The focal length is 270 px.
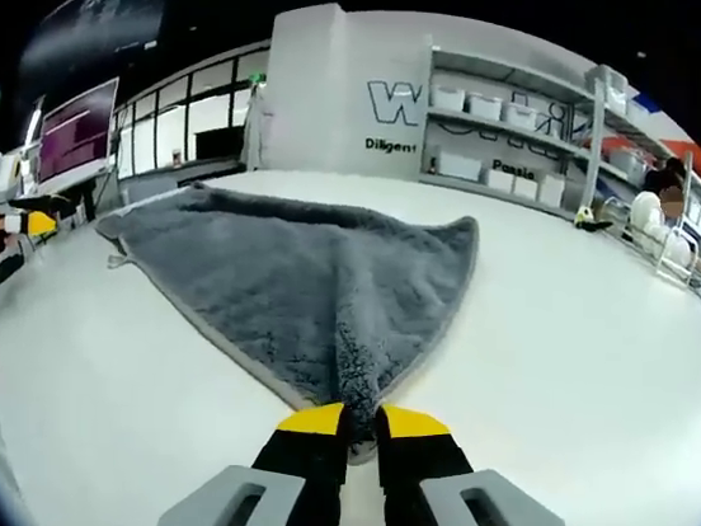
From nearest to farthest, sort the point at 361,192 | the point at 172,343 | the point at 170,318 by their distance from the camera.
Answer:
the point at 172,343 < the point at 170,318 < the point at 361,192

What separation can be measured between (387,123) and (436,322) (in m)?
2.711

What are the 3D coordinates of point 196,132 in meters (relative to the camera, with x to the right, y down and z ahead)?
(-2.483, -2.153, 3.457)

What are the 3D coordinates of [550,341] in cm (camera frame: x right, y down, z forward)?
(16.6, 6.2, 17.1)

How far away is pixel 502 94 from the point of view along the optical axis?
1.984 metres

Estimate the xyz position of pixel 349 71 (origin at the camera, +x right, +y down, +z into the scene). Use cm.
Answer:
(-1.9, -199.3, 227.5)

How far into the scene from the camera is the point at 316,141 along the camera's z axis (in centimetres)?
260.4

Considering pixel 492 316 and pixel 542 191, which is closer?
pixel 492 316

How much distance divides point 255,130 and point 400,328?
2.742m

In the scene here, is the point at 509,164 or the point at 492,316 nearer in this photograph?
the point at 492,316

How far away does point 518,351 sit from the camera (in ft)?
0.532

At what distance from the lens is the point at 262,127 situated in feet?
7.919

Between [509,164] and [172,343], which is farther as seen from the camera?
[509,164]

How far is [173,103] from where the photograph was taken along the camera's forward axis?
3.419 meters

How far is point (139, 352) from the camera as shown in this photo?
0.133m

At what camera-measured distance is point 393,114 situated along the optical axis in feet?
7.853

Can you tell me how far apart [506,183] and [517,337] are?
2.332 metres

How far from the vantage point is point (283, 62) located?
2236mm

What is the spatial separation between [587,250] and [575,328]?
18.07 inches

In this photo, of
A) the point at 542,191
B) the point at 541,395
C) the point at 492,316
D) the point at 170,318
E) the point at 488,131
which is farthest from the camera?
the point at 488,131

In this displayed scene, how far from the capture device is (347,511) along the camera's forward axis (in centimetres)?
7.0

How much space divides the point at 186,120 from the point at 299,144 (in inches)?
106.27

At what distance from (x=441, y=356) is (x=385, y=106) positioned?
2782 mm
